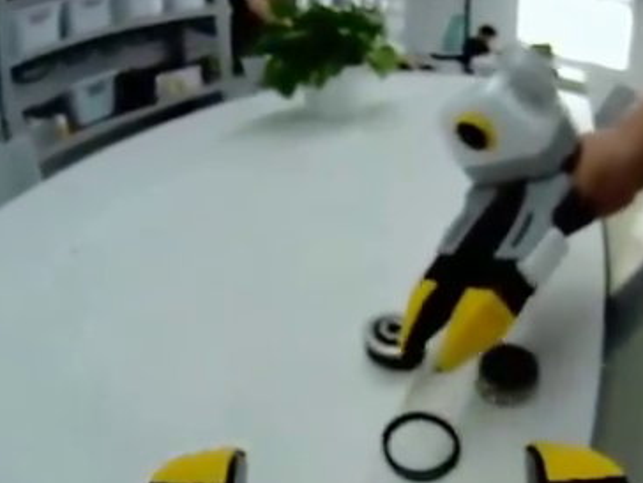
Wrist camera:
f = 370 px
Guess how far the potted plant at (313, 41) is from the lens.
About 72.7 centimeters.
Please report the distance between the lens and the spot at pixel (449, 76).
About 153.2 centimeters.
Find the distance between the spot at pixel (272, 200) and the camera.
About 48.9 centimeters.
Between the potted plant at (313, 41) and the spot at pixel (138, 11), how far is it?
About 164.9 centimeters.
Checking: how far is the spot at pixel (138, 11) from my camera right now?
About 165.5 centimeters.
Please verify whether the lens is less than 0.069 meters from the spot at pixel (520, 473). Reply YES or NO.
NO.
